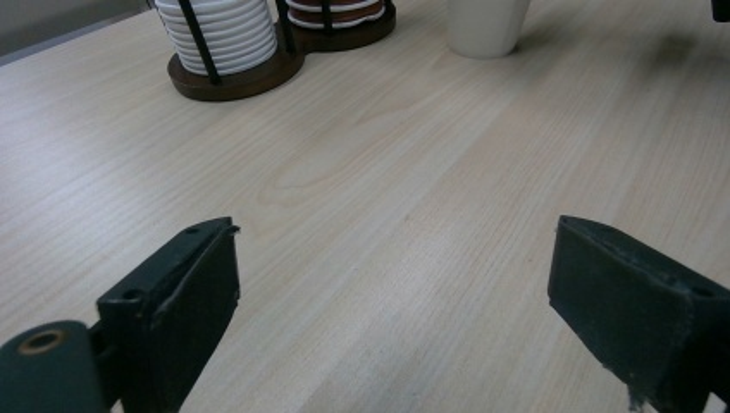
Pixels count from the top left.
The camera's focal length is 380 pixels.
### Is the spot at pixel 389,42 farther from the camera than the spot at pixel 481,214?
yes

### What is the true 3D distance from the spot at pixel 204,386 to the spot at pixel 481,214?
around 14.0 centimeters

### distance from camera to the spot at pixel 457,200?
around 19.1 centimeters

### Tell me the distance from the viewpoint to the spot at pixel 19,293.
around 16.8 centimeters

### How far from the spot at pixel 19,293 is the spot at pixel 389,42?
around 29.4 centimeters

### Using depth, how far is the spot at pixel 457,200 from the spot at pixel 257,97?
around 16.7 centimeters

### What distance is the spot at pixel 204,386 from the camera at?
around 13.6 centimeters

